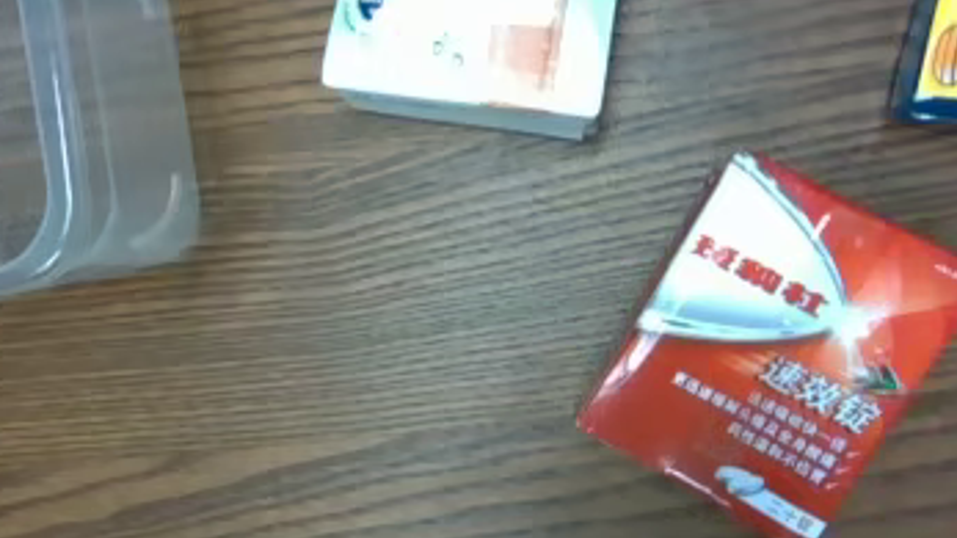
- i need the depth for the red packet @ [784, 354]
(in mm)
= 237
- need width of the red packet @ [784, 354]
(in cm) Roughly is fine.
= 7
